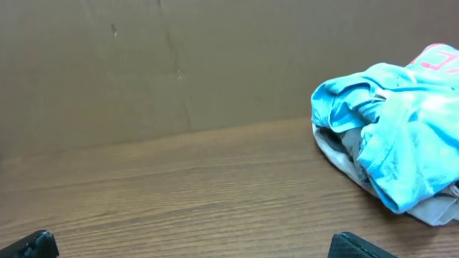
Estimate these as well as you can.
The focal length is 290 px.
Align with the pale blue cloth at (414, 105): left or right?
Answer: Right.
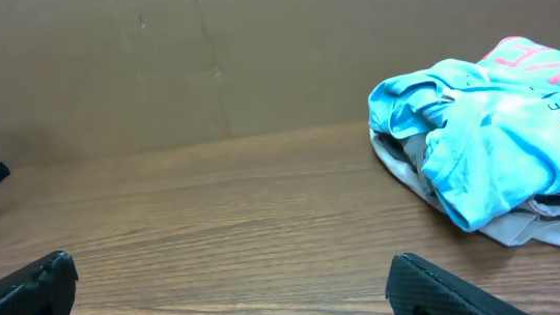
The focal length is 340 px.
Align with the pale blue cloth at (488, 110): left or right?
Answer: Right.
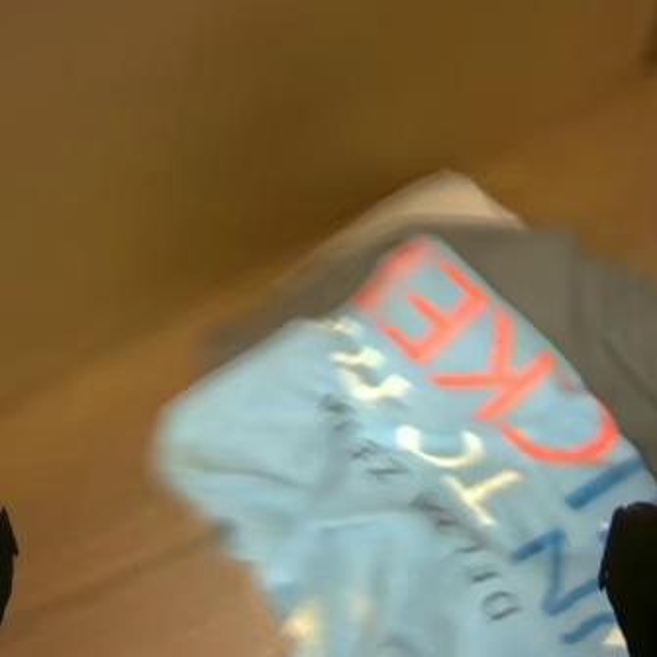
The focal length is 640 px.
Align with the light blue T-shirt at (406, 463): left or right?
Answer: Right.
